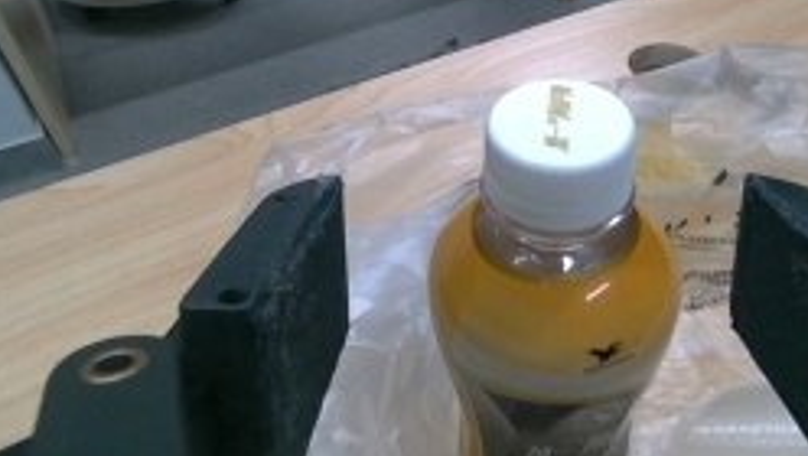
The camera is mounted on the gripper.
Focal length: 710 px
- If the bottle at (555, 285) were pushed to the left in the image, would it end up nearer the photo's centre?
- Yes.
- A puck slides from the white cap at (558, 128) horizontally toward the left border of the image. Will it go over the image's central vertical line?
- Yes.
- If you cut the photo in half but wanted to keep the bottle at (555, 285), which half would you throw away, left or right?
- Left.
